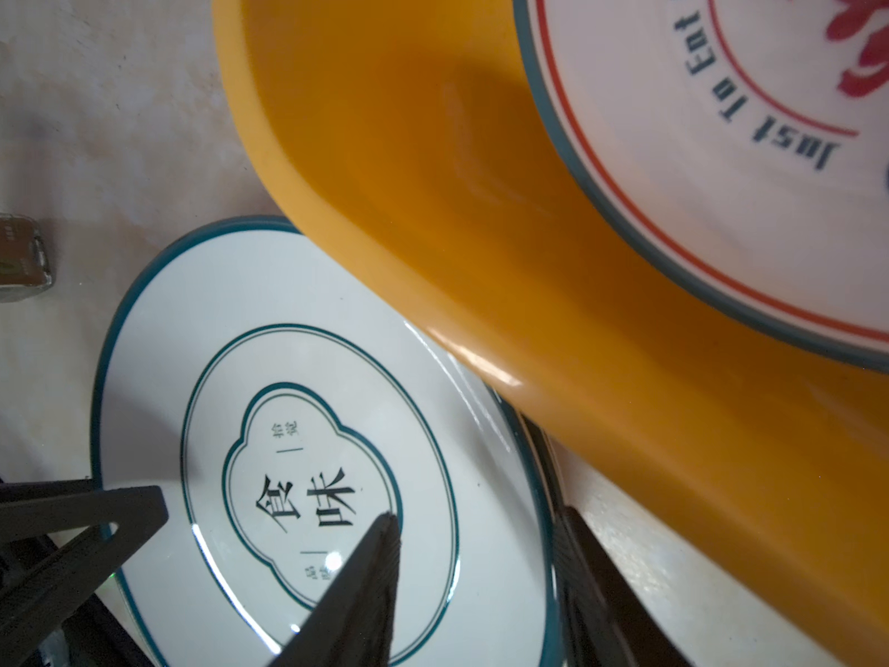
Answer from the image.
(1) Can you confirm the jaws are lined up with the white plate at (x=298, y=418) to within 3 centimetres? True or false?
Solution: False
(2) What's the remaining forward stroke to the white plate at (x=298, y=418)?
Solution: 5.1 centimetres
